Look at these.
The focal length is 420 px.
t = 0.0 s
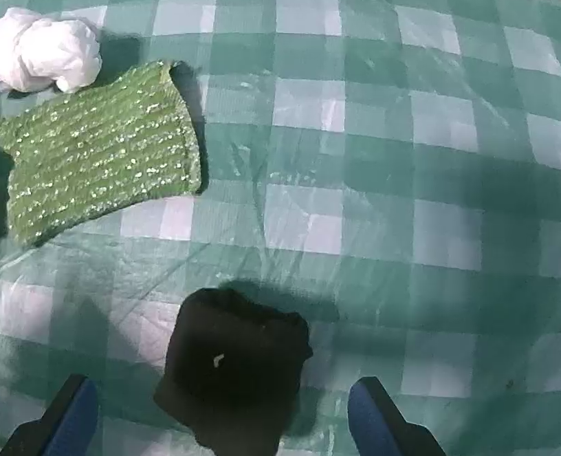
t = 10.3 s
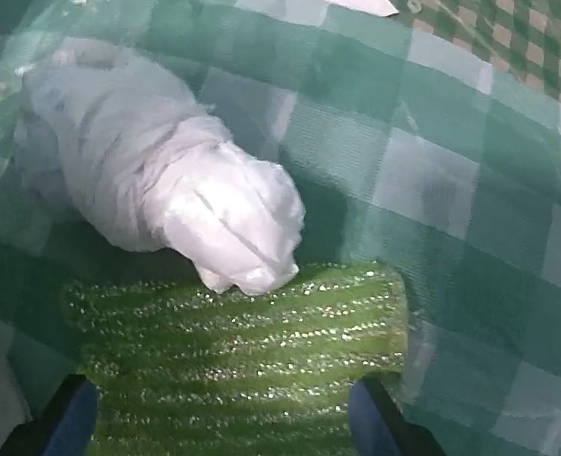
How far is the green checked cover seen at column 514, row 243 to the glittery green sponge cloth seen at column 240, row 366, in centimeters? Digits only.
9.9
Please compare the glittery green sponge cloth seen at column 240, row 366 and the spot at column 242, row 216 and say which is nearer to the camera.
spot at column 242, row 216
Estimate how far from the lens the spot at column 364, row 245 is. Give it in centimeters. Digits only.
12.9
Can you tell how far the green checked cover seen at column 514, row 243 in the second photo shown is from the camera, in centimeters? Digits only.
12.9
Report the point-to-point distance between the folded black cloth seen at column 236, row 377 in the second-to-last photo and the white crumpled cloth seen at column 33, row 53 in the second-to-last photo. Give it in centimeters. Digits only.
17.8
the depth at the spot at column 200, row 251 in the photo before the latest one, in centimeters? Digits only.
18.5
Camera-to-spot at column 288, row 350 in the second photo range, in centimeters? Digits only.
11.6
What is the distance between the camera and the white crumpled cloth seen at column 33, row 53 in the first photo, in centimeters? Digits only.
17.1
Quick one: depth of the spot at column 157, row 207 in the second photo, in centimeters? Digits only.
9.4
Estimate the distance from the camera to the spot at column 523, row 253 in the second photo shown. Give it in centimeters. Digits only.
12.8
